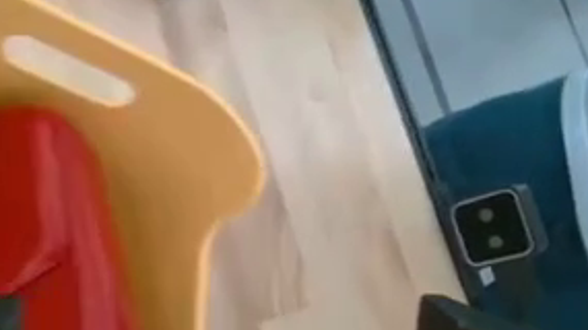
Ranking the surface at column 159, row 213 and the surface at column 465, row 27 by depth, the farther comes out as the surface at column 465, row 27.
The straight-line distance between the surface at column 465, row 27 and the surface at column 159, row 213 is 91.7 inches.
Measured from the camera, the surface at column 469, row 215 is 18.2 inches away.
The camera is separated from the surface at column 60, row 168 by 7.9 inches.
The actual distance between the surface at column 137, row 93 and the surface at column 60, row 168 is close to 1.6 inches.
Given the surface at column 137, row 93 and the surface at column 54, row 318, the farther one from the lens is the surface at column 137, row 93.
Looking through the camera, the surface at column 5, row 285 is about 7.2 inches away.
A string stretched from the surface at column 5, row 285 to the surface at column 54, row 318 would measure 0.7 inches.
